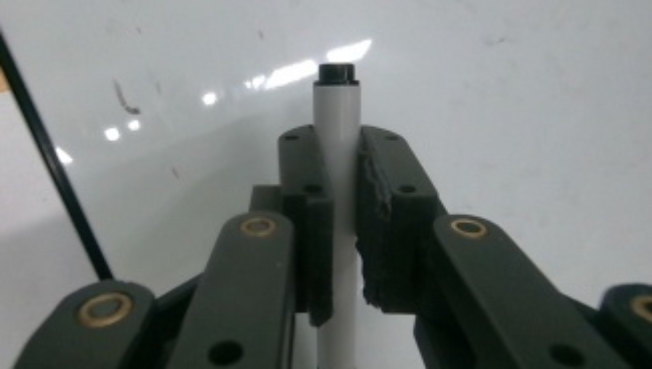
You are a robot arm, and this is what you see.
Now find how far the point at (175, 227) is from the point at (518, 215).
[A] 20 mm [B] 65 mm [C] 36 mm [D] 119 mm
D

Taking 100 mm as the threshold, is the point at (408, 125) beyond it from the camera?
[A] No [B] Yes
B

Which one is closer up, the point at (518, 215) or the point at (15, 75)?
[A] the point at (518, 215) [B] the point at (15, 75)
B

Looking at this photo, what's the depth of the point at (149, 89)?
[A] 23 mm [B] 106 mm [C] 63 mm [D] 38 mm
B

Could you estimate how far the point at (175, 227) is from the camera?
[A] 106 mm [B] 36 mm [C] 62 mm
A

